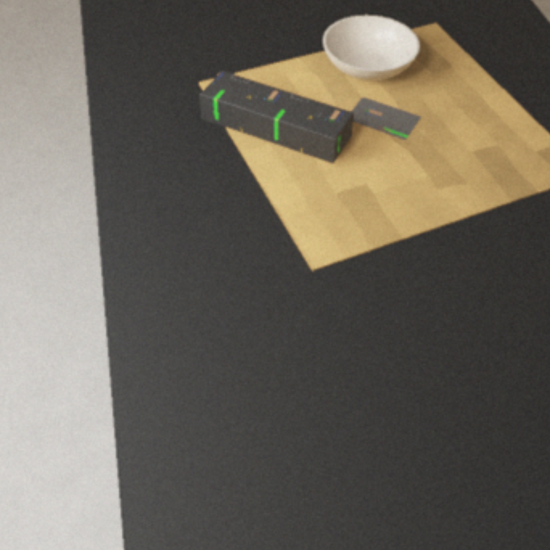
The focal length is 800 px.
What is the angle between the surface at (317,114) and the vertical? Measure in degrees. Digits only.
90
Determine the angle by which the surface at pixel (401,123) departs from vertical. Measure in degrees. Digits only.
90
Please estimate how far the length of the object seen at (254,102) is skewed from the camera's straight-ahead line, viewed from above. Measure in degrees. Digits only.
63
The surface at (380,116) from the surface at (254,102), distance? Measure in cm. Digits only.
17.0
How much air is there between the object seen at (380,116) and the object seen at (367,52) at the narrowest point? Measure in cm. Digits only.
2.4
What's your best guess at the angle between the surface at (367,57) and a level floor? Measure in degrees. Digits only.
2
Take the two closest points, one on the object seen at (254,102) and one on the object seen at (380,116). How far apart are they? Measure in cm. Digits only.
2.9
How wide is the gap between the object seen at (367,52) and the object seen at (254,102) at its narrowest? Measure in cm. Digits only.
8.6
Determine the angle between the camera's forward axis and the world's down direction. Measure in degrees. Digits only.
39
